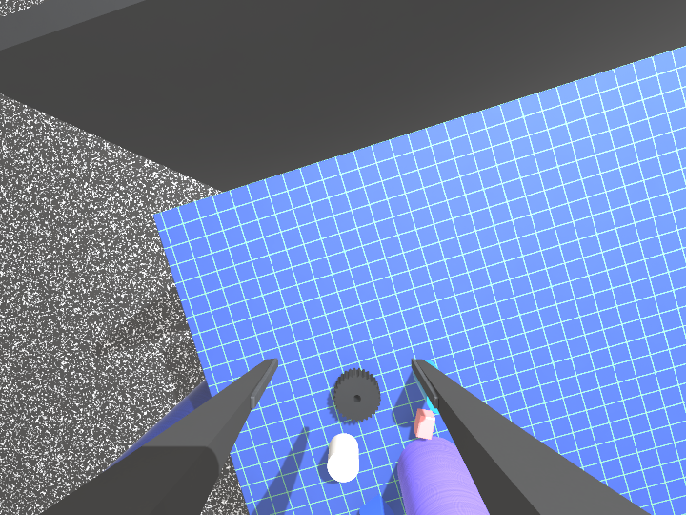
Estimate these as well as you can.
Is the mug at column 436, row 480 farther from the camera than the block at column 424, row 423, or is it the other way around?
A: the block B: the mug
A

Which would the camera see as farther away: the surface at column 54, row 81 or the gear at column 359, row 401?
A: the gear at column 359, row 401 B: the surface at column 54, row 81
A

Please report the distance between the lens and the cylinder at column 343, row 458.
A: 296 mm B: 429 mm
A

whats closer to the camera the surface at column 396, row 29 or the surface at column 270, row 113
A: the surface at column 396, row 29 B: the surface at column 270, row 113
A

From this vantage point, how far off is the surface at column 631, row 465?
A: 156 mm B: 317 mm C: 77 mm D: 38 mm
B

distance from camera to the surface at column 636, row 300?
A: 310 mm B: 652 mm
A

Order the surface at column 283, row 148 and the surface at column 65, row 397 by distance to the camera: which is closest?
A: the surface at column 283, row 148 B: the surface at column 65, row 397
A

